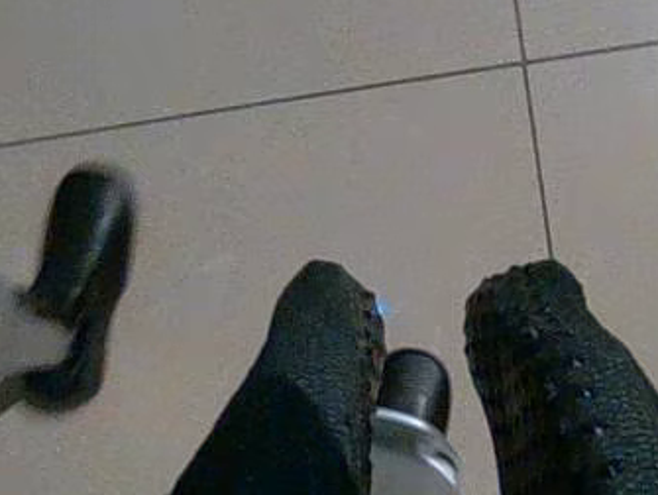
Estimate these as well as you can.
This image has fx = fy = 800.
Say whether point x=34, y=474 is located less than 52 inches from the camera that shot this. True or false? True
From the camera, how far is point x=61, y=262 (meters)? I'd say 0.569 meters.
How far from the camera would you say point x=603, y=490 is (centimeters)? I'd estimate 6.0 centimeters.
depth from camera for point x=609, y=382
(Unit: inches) I'd estimate 2.7 inches.
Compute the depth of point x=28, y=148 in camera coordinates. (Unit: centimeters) Close to 67.3 centimeters.
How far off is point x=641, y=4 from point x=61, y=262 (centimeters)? Approximately 48.3 centimeters.
